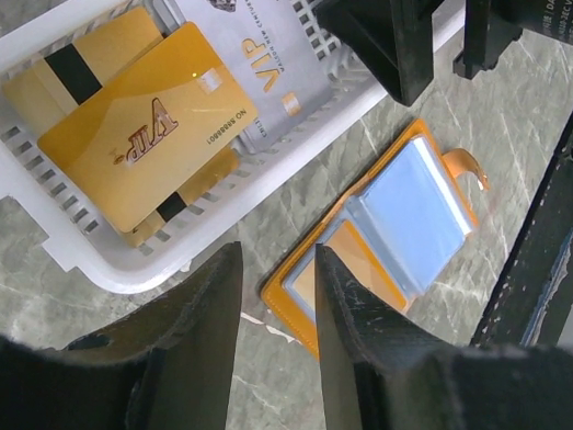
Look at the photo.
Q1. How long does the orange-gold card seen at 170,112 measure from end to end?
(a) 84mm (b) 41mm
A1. (a) 84mm

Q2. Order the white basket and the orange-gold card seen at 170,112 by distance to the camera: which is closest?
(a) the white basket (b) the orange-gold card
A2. (a) the white basket

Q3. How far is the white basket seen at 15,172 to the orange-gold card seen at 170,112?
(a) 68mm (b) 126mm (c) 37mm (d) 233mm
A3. (a) 68mm

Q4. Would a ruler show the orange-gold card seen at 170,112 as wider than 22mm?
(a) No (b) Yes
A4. (b) Yes

